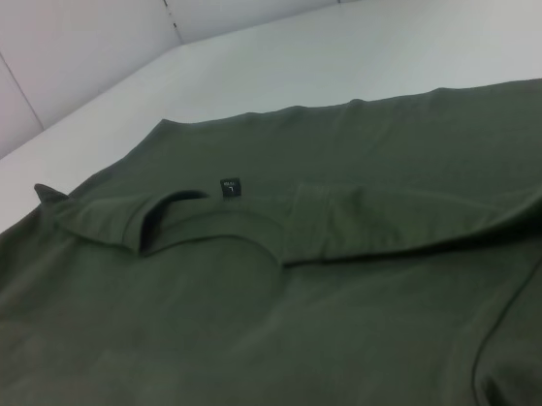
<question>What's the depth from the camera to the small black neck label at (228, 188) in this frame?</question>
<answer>The depth is 50.5 cm.</answer>
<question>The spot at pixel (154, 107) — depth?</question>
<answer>Approximately 87.9 cm.</answer>
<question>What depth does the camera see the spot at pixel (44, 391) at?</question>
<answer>34.6 cm or so.</answer>
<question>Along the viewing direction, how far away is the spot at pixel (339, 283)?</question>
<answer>Approximately 33.3 cm.</answer>
